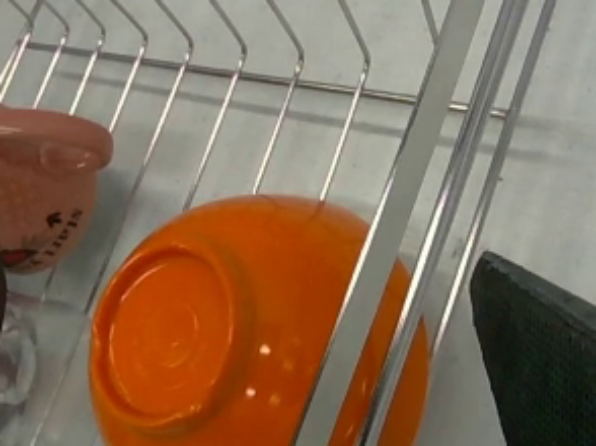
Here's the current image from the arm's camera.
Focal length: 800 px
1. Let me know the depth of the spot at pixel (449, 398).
267 millimetres.
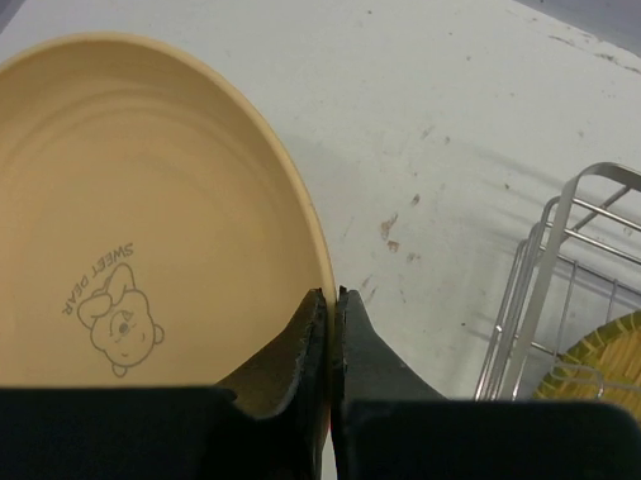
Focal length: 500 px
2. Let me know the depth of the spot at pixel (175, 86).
171 millimetres.
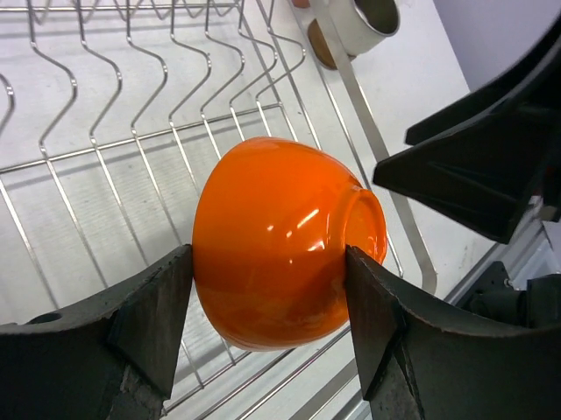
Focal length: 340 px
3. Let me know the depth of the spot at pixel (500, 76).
210 millimetres.
